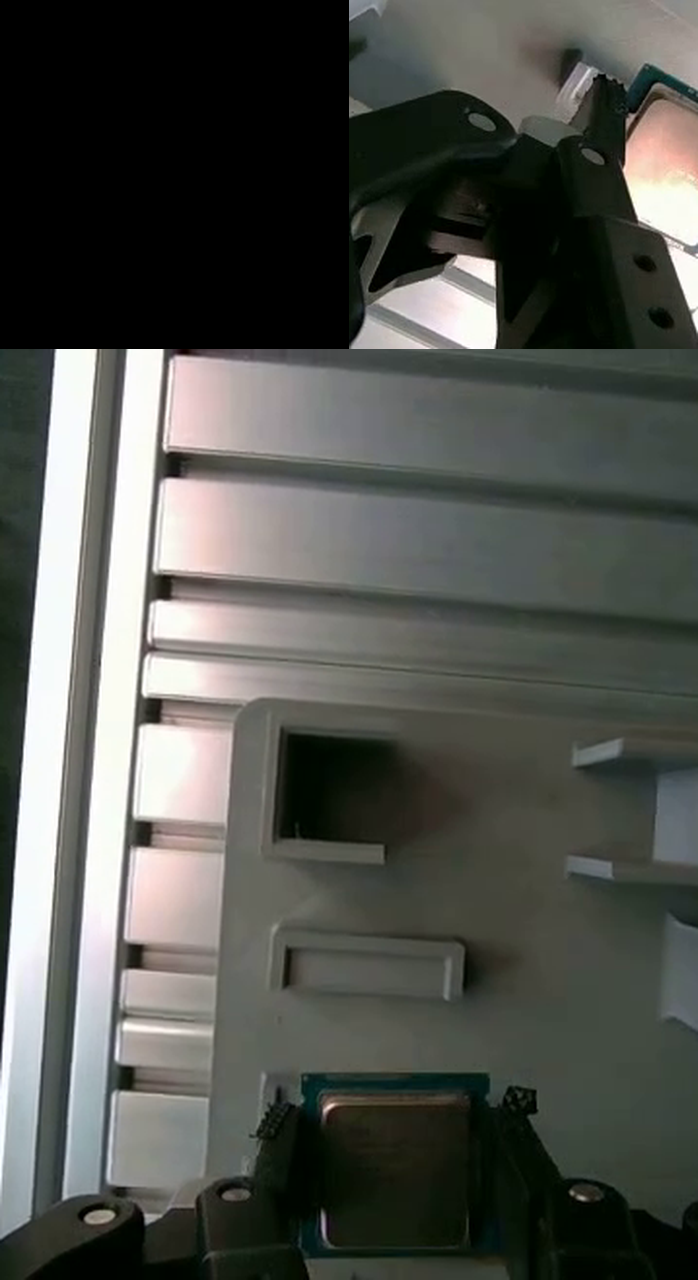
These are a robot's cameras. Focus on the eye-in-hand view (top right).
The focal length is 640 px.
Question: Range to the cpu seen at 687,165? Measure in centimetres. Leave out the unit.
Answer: 14.8

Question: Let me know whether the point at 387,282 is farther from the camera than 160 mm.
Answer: no

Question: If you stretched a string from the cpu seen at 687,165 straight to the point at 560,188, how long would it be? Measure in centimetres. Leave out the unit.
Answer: 5.4

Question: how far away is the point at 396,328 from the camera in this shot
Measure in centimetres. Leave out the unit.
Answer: 31.8

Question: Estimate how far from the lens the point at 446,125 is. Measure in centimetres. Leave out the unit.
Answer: 10.9

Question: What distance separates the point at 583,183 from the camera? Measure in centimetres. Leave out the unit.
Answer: 10.4

